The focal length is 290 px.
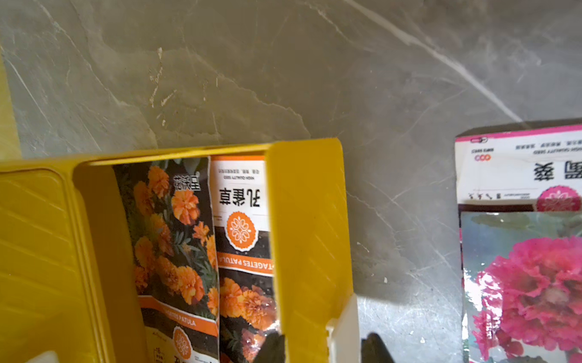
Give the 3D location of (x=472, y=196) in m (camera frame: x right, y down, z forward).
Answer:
(0.125, 0.009, 0.188)

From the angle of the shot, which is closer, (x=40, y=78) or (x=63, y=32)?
(x=63, y=32)

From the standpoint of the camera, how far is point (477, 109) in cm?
18.1

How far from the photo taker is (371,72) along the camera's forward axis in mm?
211

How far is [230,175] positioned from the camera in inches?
7.22

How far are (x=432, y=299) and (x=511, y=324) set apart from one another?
51mm

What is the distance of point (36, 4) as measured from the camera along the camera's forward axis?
1.396ft

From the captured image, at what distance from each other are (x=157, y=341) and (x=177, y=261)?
0.272ft

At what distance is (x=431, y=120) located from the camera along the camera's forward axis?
0.642ft

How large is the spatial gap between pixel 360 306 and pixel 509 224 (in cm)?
13.2

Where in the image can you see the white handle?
(343, 348)

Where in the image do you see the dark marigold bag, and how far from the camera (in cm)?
[173, 246], 21.9 cm

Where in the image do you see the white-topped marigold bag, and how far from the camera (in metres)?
(242,232), 0.185 metres

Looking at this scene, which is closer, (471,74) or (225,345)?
(471,74)

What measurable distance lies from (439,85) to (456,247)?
10.9 cm

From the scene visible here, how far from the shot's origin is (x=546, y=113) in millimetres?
162

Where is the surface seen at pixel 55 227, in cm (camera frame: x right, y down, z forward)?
(-10.5, 1.9, 14.0)

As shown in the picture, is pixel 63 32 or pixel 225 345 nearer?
pixel 225 345

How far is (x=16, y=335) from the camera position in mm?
129

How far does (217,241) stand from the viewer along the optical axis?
193mm
